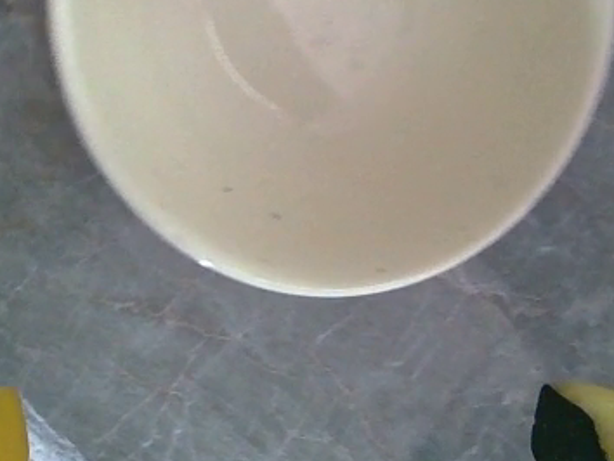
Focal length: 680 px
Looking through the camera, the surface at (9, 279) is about 7.9 in away.
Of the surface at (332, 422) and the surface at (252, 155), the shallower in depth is the surface at (252, 155).
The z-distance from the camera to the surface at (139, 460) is 9.0 in.
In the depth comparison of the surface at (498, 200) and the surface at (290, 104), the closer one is the surface at (498, 200).
